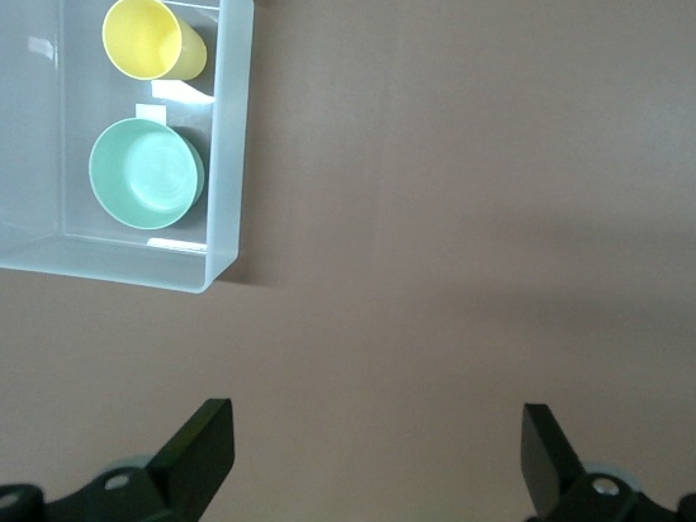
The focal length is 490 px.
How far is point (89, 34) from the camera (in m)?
0.55
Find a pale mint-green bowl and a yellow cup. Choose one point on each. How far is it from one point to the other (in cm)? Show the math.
Pale mint-green bowl: pixel (147, 176), depth ~ 56.9 cm
Yellow cup: pixel (150, 43), depth ~ 52.1 cm
Difference in the image plane ~ 13.9 cm
Depth difference = 56.9 - 52.1 = 4.8 cm
Distance = sqrt(difference in the image plane**2 + depth difference**2) = sqrt(13.9**2 + 4.8**2) = 14.7 cm
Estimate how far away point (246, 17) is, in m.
0.51
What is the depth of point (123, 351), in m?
0.61
